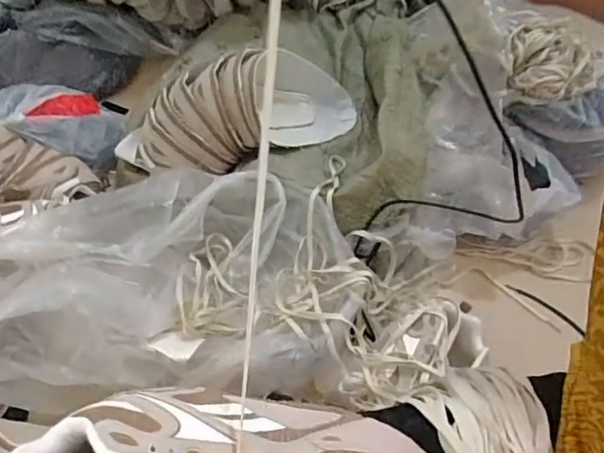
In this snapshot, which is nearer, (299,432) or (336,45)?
(299,432)

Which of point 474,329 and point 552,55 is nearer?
point 474,329

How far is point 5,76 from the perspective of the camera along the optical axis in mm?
984

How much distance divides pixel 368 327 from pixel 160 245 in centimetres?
33.2

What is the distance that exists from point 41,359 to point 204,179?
0.339 metres

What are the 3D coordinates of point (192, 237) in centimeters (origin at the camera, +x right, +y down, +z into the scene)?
(-16.5, 1.6, 74.9)

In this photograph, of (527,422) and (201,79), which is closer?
(527,422)

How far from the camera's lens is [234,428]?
1.052 ft

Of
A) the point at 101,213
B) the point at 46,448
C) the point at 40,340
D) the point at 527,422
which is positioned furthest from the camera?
the point at 101,213

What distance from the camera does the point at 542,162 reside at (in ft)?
2.777

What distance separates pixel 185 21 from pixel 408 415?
0.968 m

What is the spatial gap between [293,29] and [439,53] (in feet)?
0.934

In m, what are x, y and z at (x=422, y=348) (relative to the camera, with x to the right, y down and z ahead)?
(0.153, 0.155, 0.650)

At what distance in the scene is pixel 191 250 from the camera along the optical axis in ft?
2.559

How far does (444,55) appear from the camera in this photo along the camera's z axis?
96.0 centimetres

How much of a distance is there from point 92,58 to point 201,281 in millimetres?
589

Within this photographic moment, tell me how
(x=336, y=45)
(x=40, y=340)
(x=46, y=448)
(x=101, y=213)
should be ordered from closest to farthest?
1. (x=46, y=448)
2. (x=40, y=340)
3. (x=101, y=213)
4. (x=336, y=45)

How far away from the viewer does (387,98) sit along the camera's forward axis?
81.9cm

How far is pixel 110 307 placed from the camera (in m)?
0.586

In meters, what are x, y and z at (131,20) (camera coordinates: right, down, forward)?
(-0.366, -0.442, 1.065)

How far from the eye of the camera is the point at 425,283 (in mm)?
842

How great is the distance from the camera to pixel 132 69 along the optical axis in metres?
1.059

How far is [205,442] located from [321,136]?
0.669 m
